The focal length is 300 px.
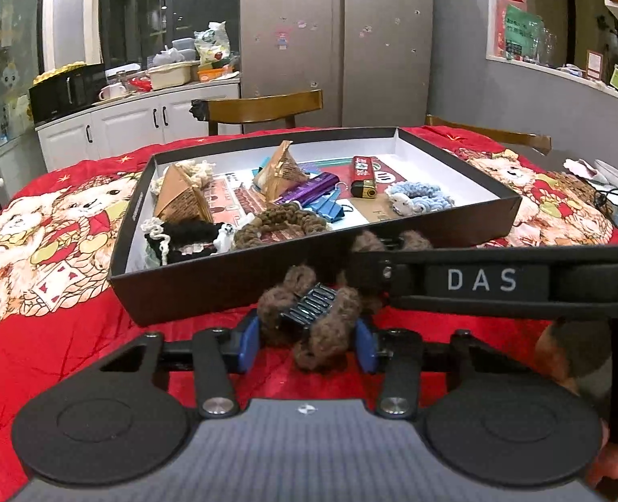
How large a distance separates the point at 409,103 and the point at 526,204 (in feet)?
4.014

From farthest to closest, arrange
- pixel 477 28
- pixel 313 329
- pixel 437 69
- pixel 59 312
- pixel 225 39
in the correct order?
pixel 225 39 > pixel 437 69 > pixel 477 28 > pixel 59 312 > pixel 313 329

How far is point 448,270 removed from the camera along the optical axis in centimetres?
7.4

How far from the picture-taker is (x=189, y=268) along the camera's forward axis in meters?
0.147

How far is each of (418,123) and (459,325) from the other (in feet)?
4.790

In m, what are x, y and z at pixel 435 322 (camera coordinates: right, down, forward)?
(0.075, 0.042, 0.164)

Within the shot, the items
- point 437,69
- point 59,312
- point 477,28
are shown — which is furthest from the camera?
point 437,69

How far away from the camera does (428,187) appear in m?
0.265

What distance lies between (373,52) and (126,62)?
5.310ft

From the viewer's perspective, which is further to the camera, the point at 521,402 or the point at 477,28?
the point at 477,28

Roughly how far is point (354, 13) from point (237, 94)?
2.454ft

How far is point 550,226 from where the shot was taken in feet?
0.827

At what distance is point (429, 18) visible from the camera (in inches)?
40.93

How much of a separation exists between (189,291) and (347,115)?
1315 mm

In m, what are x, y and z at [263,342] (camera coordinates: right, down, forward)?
(-0.023, 0.047, 0.149)

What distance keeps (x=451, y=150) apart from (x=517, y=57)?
89.3 centimetres

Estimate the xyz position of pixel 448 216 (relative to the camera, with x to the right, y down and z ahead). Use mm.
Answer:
(95, -23, 190)

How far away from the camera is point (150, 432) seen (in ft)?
0.153

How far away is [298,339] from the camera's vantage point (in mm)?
136

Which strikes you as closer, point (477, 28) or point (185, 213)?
point (185, 213)

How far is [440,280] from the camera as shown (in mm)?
77

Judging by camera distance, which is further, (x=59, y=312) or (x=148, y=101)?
(x=148, y=101)

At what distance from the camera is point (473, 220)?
0.203 metres
